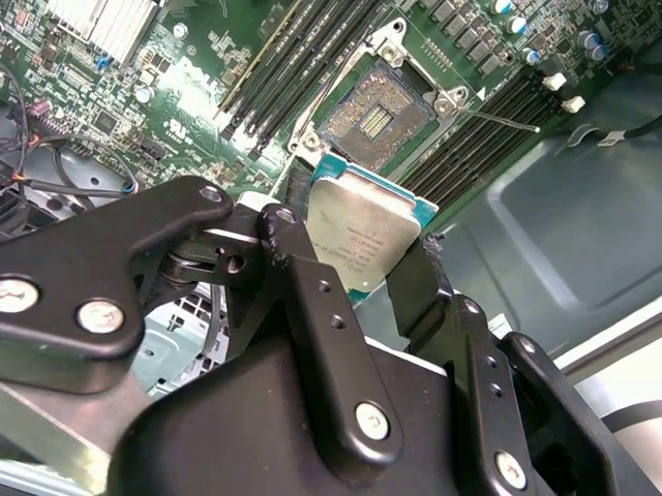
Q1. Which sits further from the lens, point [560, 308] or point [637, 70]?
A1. Point [637, 70]

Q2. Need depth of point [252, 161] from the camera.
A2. Roughly 0.276 meters

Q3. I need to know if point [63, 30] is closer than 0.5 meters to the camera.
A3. Yes

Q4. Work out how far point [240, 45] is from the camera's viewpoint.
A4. Roughly 0.237 meters

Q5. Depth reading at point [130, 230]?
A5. Roughly 0.080 meters

